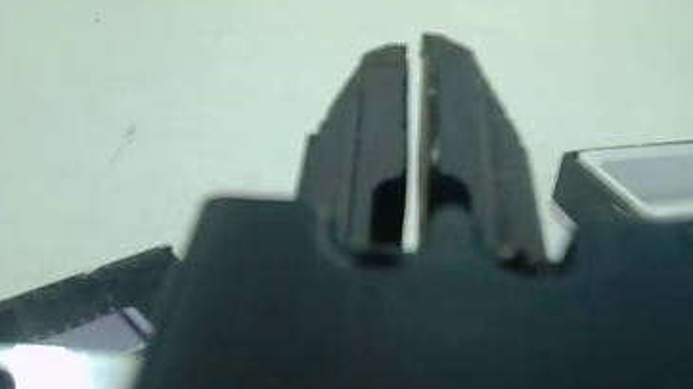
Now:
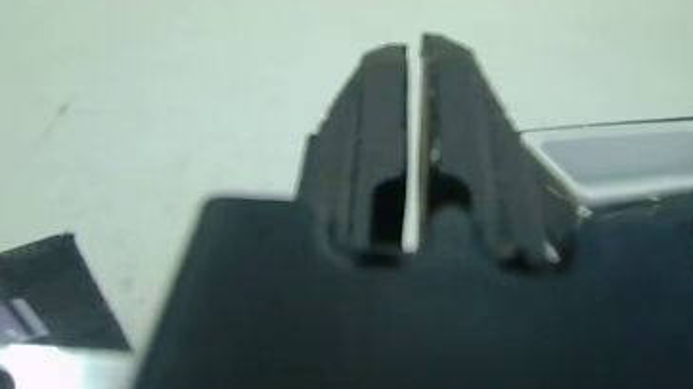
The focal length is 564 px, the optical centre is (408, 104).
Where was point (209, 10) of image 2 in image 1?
[256, 36]
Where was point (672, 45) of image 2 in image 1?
out of view
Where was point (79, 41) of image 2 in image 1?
[136, 66]
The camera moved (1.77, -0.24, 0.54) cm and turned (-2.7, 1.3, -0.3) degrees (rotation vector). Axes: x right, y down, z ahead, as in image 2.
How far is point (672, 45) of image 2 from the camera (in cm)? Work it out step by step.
In image 1: out of view, so can't triangulate
Depth by eye ~ 39.5 cm
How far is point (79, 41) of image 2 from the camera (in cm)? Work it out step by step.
In image 1: (136, 66)
Lens distortion: small
Corrected for the turn = (136, 66) rotated by (2.7, -1.3, 0.3) degrees = (119, 37)
Shift in x = 119 - 79 = 40 px
Pixels from centre = 119 - 408 = -289 px
Depth = (focal length * move right - pixels from centre * move ahead) / shift = (564 * 1.77 - (-289) * 0.54) / 40 = (998.28 - (-156.06)) / 40 = 1154.34 / 40 = 28.9 cm
